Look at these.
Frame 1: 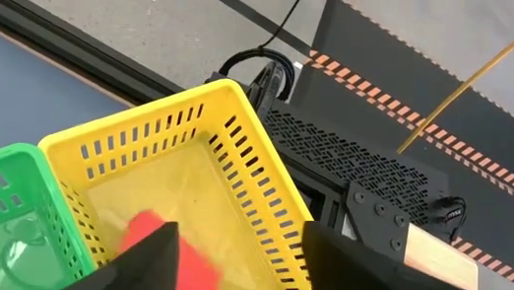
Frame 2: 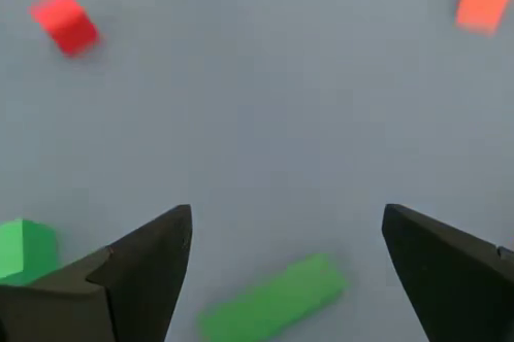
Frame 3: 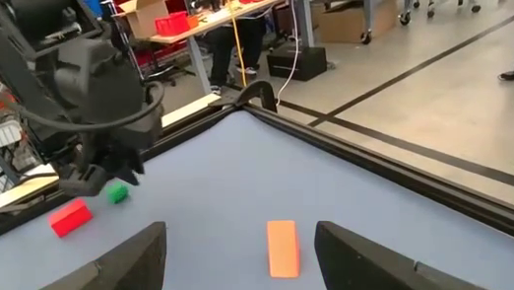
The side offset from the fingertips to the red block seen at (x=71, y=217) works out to 22.6 centimetres left.
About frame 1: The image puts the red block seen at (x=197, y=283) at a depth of 18.0 centimetres.
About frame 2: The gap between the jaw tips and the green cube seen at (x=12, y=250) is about 15.2 centimetres.
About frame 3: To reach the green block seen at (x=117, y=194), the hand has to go left.
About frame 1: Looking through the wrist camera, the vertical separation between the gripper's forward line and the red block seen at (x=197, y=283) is 6.2 centimetres down.
